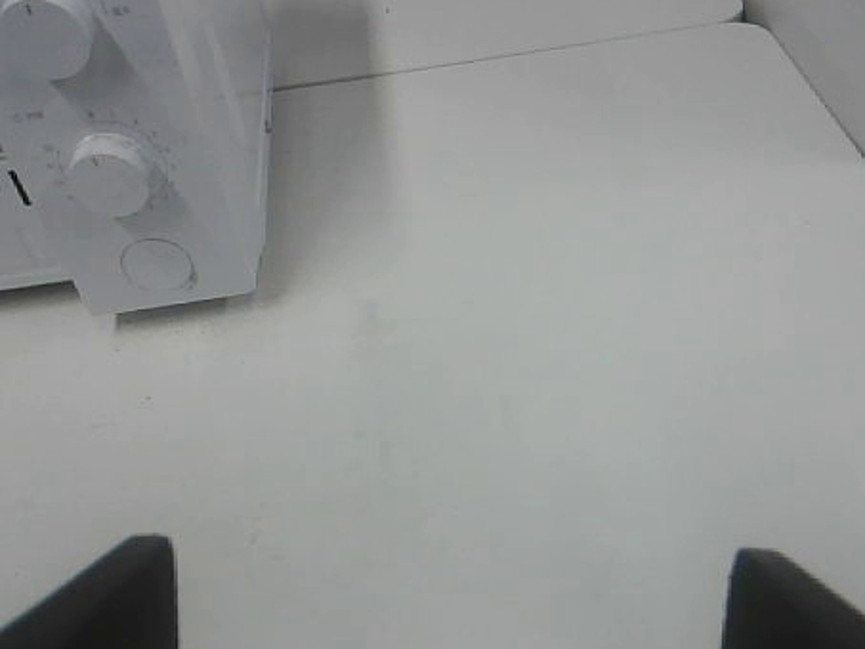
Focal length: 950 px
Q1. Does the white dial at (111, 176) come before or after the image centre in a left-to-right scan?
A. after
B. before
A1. B

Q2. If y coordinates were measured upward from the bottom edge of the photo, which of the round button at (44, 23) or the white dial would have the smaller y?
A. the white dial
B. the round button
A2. A

